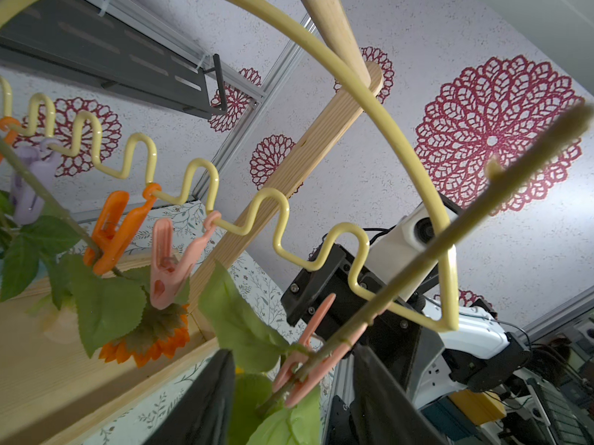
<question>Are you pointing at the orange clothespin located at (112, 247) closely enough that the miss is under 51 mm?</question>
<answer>No.</answer>
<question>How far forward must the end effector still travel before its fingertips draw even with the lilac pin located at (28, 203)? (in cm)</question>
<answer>About 11.5 cm.</answer>
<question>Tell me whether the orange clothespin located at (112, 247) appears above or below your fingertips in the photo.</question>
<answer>Above.</answer>
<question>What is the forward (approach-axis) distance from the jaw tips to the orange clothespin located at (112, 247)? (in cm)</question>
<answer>About 6.9 cm.</answer>
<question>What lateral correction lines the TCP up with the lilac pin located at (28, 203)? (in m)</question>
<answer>0.209 m left.</answer>
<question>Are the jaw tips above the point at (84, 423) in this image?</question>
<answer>Yes.</answer>
